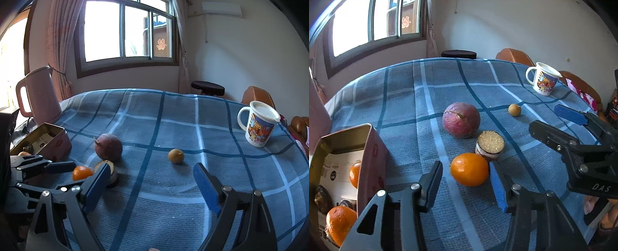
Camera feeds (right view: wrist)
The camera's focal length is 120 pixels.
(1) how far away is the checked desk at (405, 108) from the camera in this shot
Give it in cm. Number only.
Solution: 21.3
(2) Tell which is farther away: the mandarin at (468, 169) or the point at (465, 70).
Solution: point at (465, 70)
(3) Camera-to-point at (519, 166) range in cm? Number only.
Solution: 14.4
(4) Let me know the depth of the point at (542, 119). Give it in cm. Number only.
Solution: 21.0
